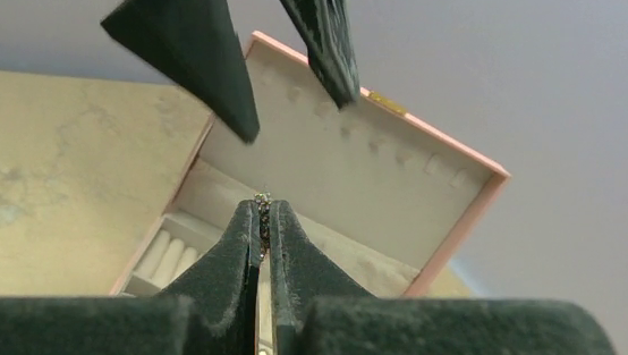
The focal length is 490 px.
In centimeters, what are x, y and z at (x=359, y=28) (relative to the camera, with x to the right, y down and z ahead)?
(7.8, -25.9, 85.9)

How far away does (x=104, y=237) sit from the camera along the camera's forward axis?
0.459m

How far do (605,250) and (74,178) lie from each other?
625 mm

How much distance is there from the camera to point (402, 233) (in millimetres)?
432

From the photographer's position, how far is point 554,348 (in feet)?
0.110

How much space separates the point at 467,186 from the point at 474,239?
1.198 ft

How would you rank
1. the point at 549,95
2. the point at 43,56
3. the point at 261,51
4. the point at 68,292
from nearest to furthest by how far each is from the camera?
the point at 261,51, the point at 68,292, the point at 43,56, the point at 549,95

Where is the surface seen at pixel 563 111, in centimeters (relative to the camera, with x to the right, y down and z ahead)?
(31.6, -8.4, 65.2)

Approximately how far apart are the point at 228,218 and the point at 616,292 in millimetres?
494

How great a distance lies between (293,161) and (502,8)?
455mm

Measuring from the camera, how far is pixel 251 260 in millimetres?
96

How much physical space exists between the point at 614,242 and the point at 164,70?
0.614 metres

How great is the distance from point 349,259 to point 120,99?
15.52 inches

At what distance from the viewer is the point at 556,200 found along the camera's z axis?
2.189 feet

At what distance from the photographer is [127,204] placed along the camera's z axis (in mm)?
506

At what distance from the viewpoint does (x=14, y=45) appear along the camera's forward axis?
577 mm

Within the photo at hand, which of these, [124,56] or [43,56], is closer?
[43,56]

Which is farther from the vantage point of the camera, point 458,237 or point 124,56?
point 124,56

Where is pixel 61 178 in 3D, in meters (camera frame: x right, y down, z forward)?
(-0.259, 0.001, 0.483)

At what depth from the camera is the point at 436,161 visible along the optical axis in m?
0.398

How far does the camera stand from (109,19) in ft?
0.596

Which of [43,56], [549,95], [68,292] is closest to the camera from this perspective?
[68,292]

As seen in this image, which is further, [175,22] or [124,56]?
[124,56]
